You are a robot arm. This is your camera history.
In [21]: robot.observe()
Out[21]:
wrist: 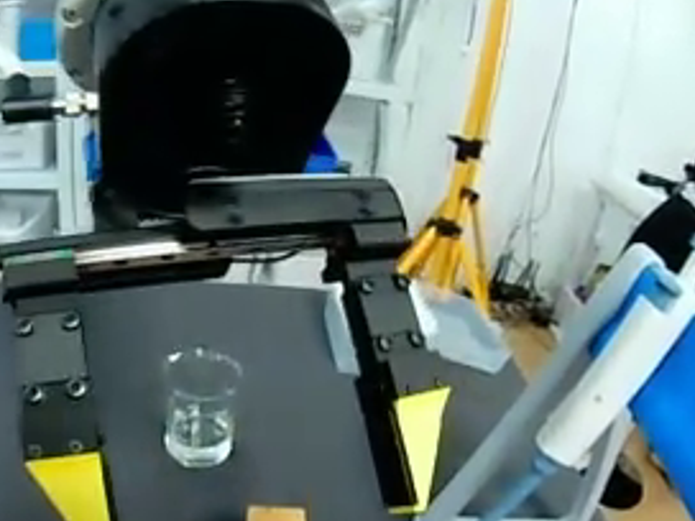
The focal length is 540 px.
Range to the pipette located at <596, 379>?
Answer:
257 mm
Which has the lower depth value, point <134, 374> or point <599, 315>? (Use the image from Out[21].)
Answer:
point <599, 315>
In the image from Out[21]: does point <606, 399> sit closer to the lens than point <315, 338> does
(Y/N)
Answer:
Y
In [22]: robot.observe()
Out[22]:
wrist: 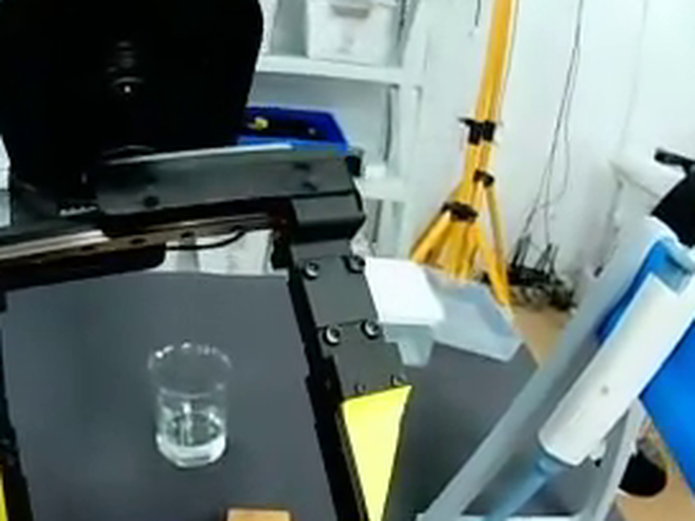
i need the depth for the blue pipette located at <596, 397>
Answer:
230 mm
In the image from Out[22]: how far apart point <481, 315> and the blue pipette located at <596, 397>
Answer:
416 mm
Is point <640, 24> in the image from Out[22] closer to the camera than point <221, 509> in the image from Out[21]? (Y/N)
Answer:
N
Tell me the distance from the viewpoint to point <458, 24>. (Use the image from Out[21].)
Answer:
2197 mm
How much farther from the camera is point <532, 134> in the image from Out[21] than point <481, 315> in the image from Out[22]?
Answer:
1833 mm
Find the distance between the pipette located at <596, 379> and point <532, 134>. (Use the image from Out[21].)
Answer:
2450 mm
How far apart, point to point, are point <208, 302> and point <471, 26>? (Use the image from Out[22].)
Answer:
2021 mm
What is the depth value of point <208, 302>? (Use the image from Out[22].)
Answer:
638 mm
